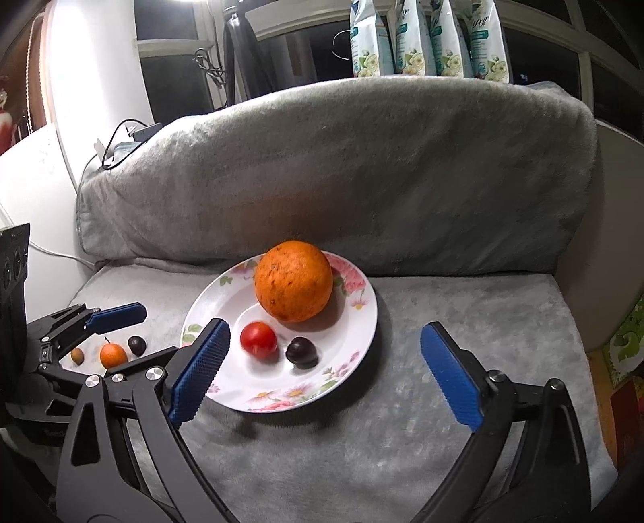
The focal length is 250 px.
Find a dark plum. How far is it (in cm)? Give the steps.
Pixel: (302, 351)
Opposite edges: (292, 364), (313, 343)
Size in the image = √((313 − 292)² + (364 − 343)²) = 30 px
Actual size ≈ 2.3 cm
Depth = focal length × actual size ÷ size in the image = 250 × 2.3 ÷ 30 = 19.2 cm
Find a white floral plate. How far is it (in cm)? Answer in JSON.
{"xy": [226, 297], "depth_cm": 24.5}
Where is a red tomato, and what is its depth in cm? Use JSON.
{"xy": [258, 340], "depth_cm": 18.6}
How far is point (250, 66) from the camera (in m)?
0.80
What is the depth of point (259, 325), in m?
0.20
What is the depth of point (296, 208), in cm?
22.9
